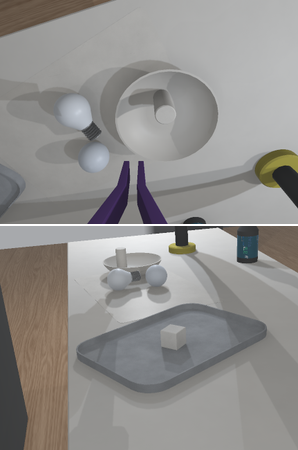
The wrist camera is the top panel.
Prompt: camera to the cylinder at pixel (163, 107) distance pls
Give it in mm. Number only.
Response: 231

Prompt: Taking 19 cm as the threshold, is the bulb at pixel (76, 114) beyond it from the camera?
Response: yes

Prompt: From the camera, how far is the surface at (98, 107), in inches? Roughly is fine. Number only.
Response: 12

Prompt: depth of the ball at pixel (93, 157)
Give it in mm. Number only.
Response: 297

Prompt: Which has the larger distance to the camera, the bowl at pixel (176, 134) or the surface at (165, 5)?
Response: bowl at pixel (176, 134)

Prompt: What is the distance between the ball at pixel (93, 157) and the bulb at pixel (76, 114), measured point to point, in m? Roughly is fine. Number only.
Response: 0.08

